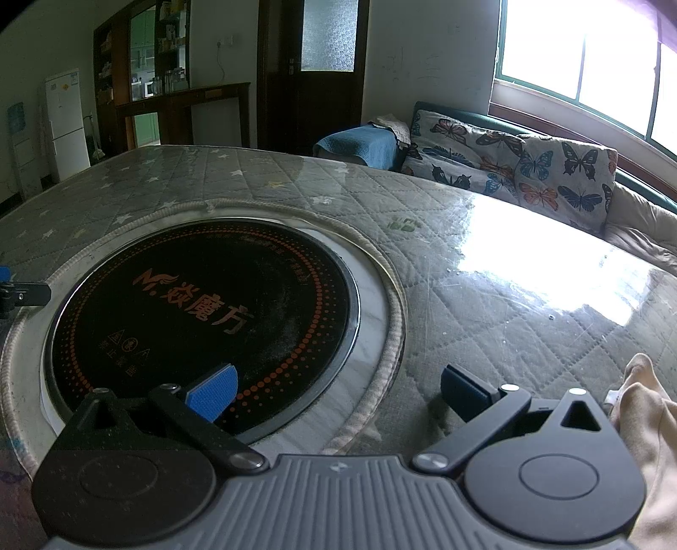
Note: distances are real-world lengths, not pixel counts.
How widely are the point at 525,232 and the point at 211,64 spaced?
9.555ft

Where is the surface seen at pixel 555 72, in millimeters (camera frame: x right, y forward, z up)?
(1672, 1530, 1702)

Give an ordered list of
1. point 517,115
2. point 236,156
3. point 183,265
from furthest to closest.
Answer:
1. point 517,115
2. point 236,156
3. point 183,265

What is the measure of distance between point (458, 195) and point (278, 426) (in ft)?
1.173

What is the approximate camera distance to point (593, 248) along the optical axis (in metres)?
0.305

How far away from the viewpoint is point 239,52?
74.26 inches

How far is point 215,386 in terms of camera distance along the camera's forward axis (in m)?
0.107

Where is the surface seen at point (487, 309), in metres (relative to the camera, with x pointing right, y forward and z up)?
(0.102, 0.200, -0.013)

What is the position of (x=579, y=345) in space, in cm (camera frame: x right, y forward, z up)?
(17.2, 17.5, -3.9)

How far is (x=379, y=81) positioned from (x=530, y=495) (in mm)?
2103

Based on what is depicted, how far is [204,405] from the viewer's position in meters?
0.098

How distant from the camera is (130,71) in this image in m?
2.956

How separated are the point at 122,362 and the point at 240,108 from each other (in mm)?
2562

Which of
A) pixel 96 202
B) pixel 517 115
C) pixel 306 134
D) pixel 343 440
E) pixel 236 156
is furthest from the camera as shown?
pixel 306 134

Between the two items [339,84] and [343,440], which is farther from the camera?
[339,84]

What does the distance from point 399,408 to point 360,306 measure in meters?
0.079

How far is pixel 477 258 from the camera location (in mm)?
254

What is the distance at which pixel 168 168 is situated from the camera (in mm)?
435

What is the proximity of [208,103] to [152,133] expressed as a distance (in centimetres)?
188.1

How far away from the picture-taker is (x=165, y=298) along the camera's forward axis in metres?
0.197

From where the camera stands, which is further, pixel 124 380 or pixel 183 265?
pixel 183 265

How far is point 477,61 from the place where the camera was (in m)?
1.324
